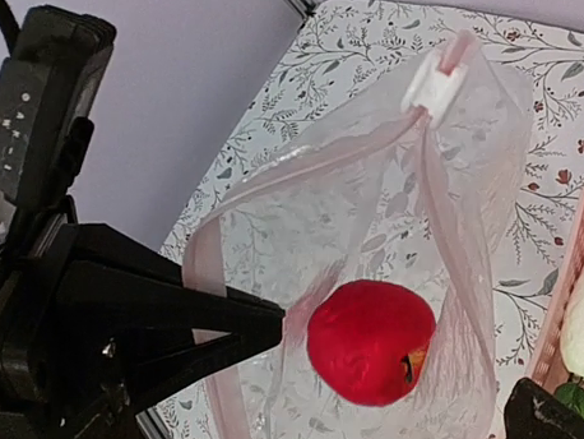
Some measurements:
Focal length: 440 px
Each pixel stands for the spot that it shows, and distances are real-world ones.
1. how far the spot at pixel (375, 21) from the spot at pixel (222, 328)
575 mm
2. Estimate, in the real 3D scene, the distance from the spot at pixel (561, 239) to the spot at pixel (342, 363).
257 mm
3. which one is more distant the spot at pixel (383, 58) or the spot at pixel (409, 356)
the spot at pixel (383, 58)
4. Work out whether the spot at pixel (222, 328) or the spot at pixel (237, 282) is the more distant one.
the spot at pixel (237, 282)
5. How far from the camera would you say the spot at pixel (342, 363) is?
221 mm
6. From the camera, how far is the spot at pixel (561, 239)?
344 mm
